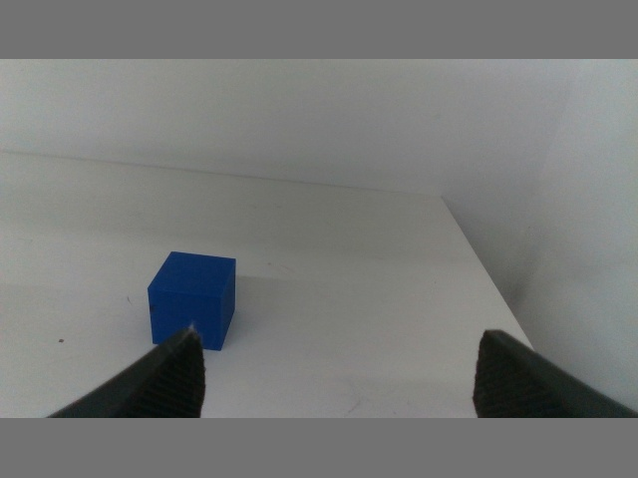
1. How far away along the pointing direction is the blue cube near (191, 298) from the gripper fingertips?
About 17.9 cm.
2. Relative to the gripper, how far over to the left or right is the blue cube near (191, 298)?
9.6 cm to the left.
